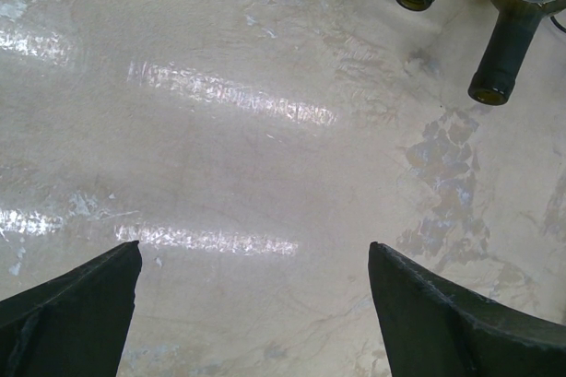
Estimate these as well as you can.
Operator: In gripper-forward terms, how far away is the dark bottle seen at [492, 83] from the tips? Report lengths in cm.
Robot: approx. 17.1 centimetres
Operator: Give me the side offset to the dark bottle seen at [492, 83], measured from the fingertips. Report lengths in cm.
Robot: 17.1 centimetres to the right
